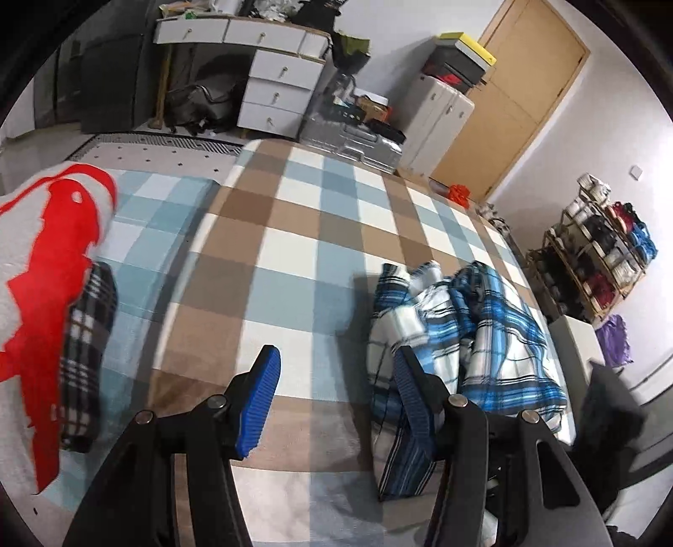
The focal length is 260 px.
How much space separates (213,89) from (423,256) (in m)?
1.395

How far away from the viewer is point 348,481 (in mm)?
168

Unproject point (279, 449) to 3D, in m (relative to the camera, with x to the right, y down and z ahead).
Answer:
(-0.043, 0.122, 0.167)

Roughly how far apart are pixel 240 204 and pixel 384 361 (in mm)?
251

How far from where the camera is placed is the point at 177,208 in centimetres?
35.2

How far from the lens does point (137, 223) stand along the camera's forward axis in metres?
0.304

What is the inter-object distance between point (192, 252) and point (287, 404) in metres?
0.177

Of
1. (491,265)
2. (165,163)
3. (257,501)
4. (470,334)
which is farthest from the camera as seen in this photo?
(165,163)

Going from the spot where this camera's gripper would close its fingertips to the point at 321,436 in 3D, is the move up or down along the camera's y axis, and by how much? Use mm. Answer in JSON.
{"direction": "down", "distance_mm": 84}

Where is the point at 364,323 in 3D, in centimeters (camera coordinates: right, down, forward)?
(2.9, 3.7, 26.7)

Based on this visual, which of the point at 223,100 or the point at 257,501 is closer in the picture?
the point at 257,501

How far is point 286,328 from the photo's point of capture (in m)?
0.232

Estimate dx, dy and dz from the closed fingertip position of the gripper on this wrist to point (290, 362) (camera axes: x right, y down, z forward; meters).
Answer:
(-0.039, 0.029, 0.083)

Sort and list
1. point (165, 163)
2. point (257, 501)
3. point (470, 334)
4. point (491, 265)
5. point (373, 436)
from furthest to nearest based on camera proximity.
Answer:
point (165, 163) → point (491, 265) → point (470, 334) → point (373, 436) → point (257, 501)

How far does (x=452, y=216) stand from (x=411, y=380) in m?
0.533

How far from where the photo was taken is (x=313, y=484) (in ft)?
0.521

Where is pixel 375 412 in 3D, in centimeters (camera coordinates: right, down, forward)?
(3.3, 10.2, 19.4)

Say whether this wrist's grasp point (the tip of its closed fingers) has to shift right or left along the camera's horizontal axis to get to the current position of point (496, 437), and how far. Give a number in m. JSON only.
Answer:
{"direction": "right", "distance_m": 0.050}

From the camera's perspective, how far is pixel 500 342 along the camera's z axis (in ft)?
0.741

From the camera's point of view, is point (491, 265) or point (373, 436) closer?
point (373, 436)

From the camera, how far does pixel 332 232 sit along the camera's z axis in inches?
13.14

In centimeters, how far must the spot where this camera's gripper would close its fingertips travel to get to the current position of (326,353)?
10.4

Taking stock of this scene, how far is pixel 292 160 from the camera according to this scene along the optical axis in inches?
16.09

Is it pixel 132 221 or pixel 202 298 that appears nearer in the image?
pixel 202 298

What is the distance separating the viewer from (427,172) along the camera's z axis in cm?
133.7

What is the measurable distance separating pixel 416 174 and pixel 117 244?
1.446 m

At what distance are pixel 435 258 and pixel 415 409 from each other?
34.9 centimetres
